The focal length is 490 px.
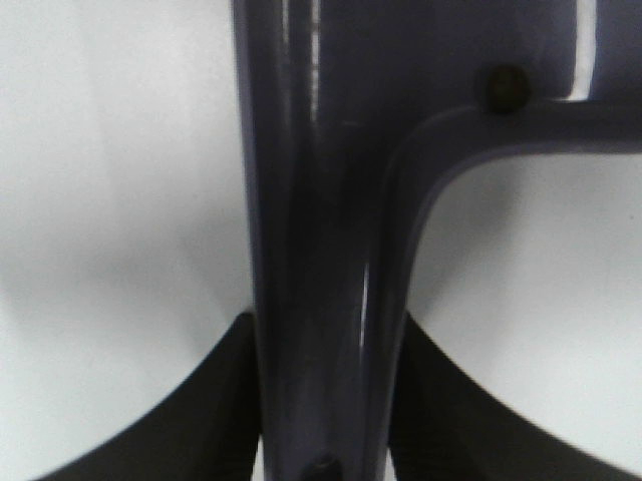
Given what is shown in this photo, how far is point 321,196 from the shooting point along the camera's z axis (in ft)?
0.390

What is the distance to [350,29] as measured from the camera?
103mm

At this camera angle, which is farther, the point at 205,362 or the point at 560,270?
the point at 560,270

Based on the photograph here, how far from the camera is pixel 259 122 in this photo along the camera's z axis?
0.368ft

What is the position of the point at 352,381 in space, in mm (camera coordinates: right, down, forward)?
(9, 45, 137)

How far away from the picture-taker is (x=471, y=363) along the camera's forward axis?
0.131 meters

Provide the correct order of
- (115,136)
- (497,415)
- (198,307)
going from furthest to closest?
1. (198,307)
2. (115,136)
3. (497,415)

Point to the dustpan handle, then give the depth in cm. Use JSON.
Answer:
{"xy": [321, 242], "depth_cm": 12.3}

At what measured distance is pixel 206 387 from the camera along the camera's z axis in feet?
0.275

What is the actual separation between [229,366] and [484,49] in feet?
0.270

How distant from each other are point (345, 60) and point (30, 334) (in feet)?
0.324

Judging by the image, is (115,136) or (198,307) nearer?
(115,136)

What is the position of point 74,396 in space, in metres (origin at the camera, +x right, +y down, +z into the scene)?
(-0.064, 0.047, 0.131)

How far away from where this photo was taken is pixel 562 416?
0.463ft

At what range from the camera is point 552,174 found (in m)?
0.113

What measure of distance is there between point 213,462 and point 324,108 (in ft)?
0.243

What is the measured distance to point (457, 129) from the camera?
0.114m
